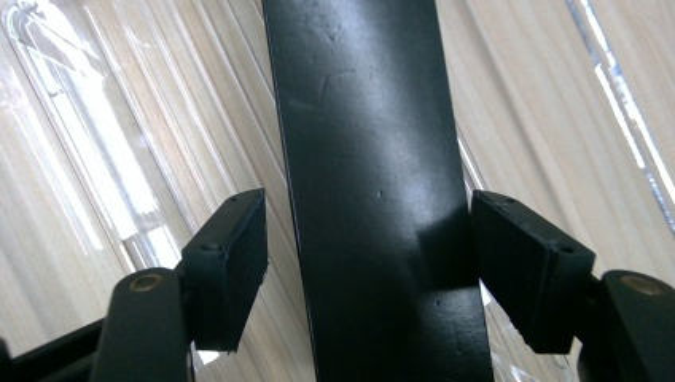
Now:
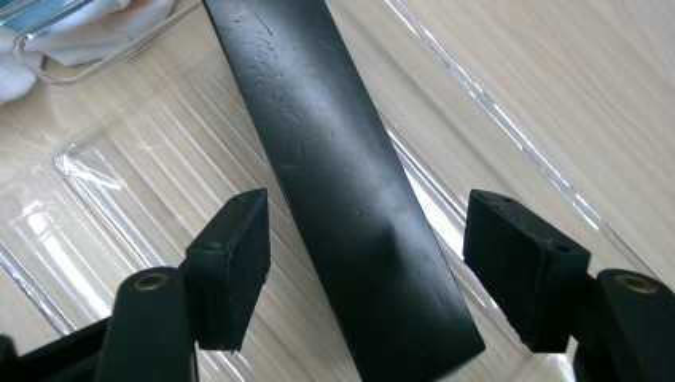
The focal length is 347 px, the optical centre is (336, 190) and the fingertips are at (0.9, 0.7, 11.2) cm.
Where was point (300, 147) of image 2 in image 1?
[323, 80]
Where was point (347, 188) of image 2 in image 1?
[375, 158]
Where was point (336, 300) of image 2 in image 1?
[317, 306]
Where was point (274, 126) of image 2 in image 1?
[294, 40]
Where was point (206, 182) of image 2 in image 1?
[193, 100]
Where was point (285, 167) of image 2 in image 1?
[295, 105]
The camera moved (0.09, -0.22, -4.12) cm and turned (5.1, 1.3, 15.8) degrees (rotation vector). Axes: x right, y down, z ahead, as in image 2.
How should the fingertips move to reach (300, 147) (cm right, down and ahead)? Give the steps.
Match in image 1: (323, 80)
Lens distortion: small
With the camera's turn undone = (323, 80) rotated by (-5.1, -1.3, -15.8) degrees = (291, 121)
Disparity in y = 121 - 147 = -26 px
Pixels from centre = 121 - 190 = -69 px
Depth = (focal length * move down - pixels from centre * move ahead) / disparity = (347 * (-0.22) - (-69) * (-4.12)) / (-26) = (-76.34 - 284.28) / (-26) = -360.62 / (-26) = 13.9 cm
Right of the camera = (x - centre x) * depth / focal length = (300 - 336) * 13.9 / 347 = -1.4 cm
Down from the camera = (y - centre y) * depth / focal length = (147 - 190) * 13.9 / 347 = -1.7 cm
From the fingertips = (right, down, depth) - fingertips = (-1.4, -1.7, 13.9) - (0.9, 0.7, 11.2) = (-2.3, -2.4, 2.7) cm
Between the fingers? no
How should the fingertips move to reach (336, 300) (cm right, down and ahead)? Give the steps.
Match in image 1: (317, 306)
Lens distortion: small
With the camera's turn undone = (317, 306) rotated by (-5.1, -1.3, -15.8) degrees = (346, 343)
Disparity in y = 343 - 300 = 43 px
Pixels from centre = 343 - 190 = 153 px
Depth = (focal length * move down - pixels from centre * move ahead) / disparity = (347 * (-0.22) - 153 * (-4.12)) / 43 = (-76.34 - (-630.36)) / 43 = 554.02 / 43 = 12.9 cm
Right of the camera = (x - centre x) * depth / focal length = (336 - 336) * 12.9 / 347 = 0.0 cm
Down from the camera = (y - centre y) * depth / focal length = (300 - 190) * 12.9 / 347 = 4.1 cm
From the fingertips = (right, down, depth) - fingertips = (0.0, 4.1, 12.9) - (0.9, 0.7, 11.2) = (-0.9, 3.4, 1.7) cm
Between the fingers? no
